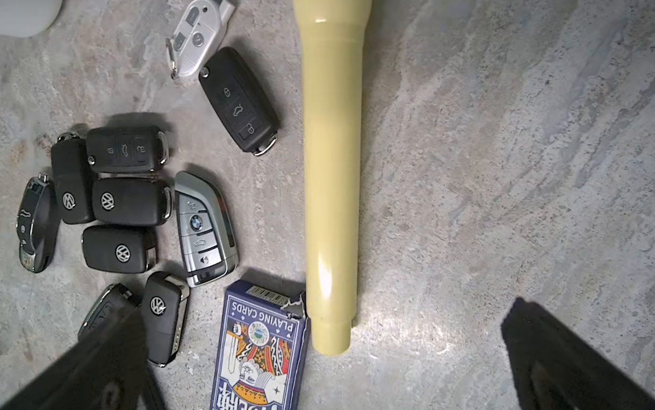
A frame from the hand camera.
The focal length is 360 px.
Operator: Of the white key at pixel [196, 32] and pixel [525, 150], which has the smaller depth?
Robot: That would be pixel [525, 150].
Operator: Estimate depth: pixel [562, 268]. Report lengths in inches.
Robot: Around 8.3 inches.
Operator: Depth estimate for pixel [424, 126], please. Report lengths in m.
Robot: Somewhere near 0.220 meters.
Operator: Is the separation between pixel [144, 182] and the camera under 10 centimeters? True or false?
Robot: false
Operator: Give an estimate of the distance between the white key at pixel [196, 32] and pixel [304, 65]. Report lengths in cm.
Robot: Just about 9.8 centimeters.
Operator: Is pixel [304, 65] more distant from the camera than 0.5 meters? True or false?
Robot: false
